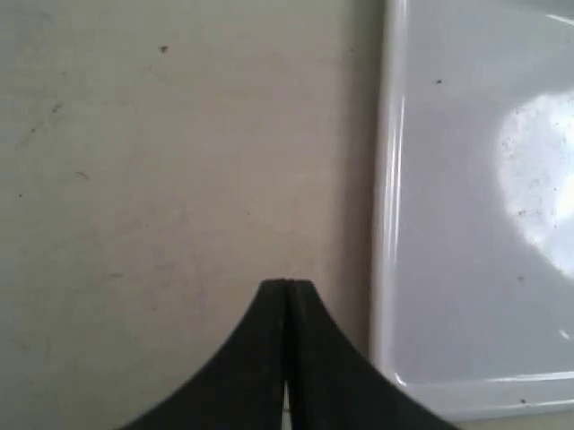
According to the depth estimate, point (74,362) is 187 millimeters from the camera.
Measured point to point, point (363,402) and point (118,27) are 192 millimeters apart.
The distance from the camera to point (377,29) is 243 millimeters.
